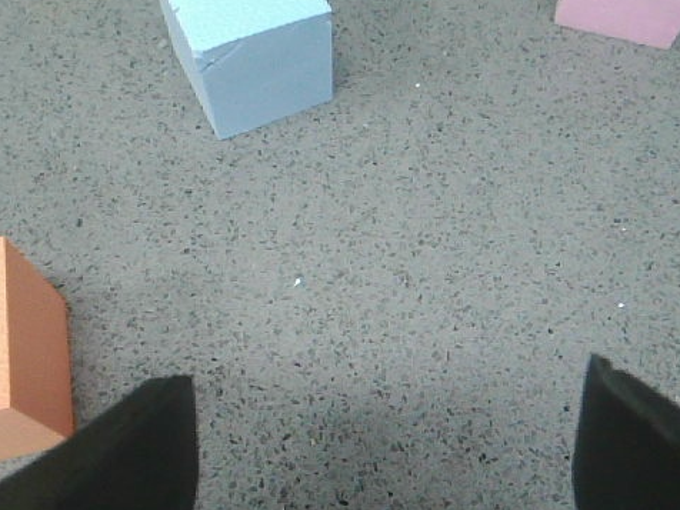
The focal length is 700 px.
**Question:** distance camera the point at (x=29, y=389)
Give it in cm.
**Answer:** 24.0 centimetres

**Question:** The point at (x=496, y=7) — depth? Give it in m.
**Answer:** 0.375 metres

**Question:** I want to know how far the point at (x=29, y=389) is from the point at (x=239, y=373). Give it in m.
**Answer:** 0.078 metres

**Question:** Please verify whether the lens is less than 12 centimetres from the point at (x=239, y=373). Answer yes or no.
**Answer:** no

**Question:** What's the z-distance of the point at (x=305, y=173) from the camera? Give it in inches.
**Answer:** 13.0 inches

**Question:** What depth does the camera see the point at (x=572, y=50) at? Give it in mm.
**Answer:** 363 millimetres

